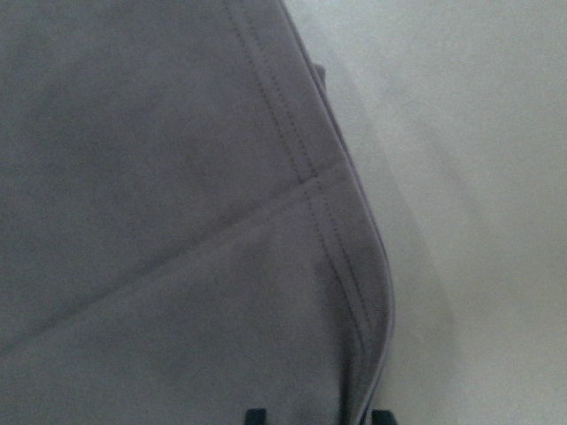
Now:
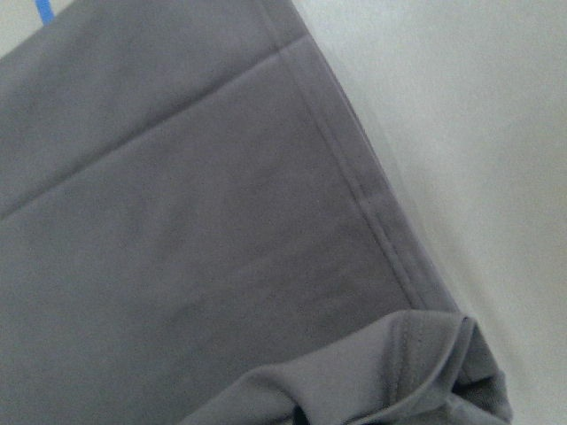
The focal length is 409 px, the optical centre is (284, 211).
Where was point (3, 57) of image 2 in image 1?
out of view
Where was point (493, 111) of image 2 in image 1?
out of view
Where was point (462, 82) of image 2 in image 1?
out of view
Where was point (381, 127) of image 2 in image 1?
out of view
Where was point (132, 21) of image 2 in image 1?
out of view
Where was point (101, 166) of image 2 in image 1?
out of view
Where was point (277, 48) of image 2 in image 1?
out of view
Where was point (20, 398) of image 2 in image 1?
out of view
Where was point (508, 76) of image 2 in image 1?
out of view
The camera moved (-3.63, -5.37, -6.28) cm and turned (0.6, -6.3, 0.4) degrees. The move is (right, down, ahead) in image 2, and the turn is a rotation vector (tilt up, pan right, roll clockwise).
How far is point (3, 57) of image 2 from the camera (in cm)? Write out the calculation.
Match in image 1: out of view, so can't triangulate
Depth by eye ≈ 28.5 cm
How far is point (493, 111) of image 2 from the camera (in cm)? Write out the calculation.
Match in image 1: out of view, so can't triangulate
Depth by eye ≈ 22.7 cm
